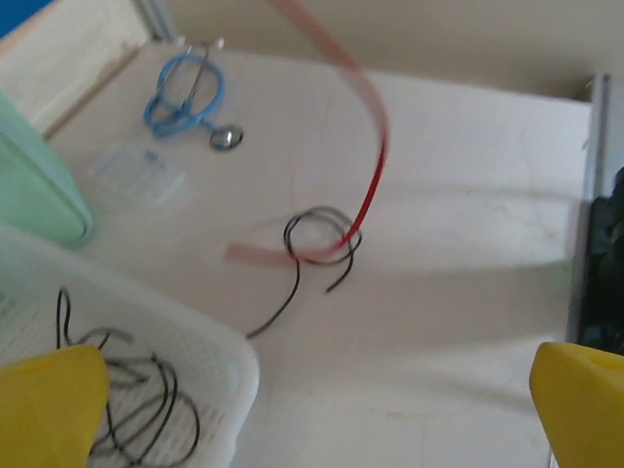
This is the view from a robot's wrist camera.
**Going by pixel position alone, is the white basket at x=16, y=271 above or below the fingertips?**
The white basket at x=16, y=271 appears above the fingertips in the image.

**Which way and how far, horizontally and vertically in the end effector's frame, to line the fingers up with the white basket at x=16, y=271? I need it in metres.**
Move the gripper 0.300 m left and 0.168 m down.

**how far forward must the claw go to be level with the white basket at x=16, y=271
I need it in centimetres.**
Approx. 28.3 cm.

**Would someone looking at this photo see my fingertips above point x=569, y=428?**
Yes.

